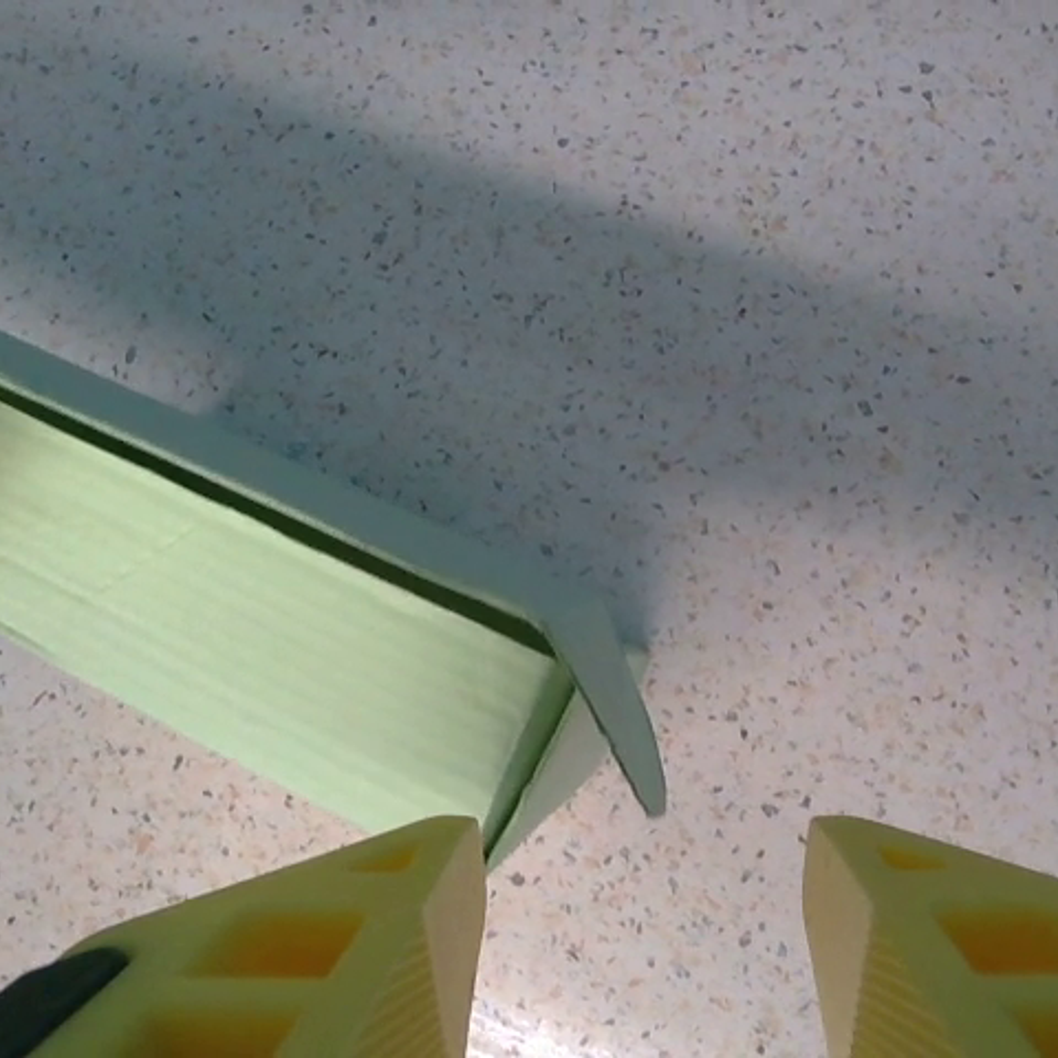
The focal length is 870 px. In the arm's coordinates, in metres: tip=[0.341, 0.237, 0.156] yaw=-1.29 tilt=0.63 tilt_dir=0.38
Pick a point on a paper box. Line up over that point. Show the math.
Paper box: pixel (397, 671)
Where the gripper would land: (679, 754)
Error right in the image ≈ -0.041 m
Error up in the image ≈ 0.021 m
Image right, in the arm's axes = (cos(yaw), sin(yaw)) = (cos(-1.29), sin(-1.29)) = (0.277, -0.961)
Image up, in the arm's axes = (-sin(yaw), cos(yaw)) = (0.961, 0.277)
Move = error right × image right + error up × image up = -0.041 × (0.277, -0.961) + 0.021 × (0.961, 0.277) = (0.009, 0.045) m
Target = tip + move = (0.341, 0.237) + (0.009, 0.045) = (0.350, 0.282) m
Distance to move = √(0.009² + 0.045²) = 0.046 m
Lined up already (within 0.02 m)? 0.046 ≥ 0.02, so no
